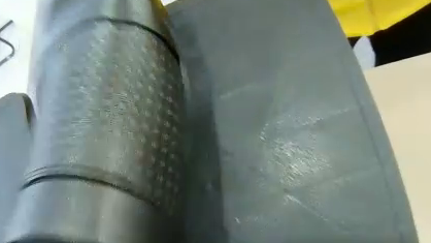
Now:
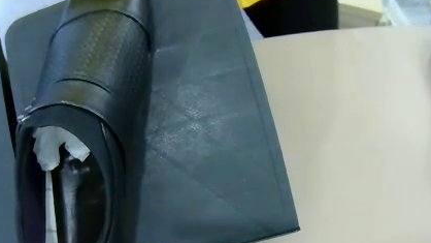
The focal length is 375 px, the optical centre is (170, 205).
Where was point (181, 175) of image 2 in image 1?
out of view
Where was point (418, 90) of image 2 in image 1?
out of view
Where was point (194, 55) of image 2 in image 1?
[280, 95]
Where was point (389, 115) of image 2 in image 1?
out of view
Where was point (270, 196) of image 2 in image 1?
out of view
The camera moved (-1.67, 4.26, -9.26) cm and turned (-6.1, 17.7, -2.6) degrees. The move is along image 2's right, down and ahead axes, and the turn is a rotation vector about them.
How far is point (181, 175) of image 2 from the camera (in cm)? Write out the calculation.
In image 1: out of view, so can't triangulate
Estimated depth: about 30.6 cm
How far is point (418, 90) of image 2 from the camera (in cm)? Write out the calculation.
In image 1: out of view, so can't triangulate
Estimated depth: about 36.4 cm
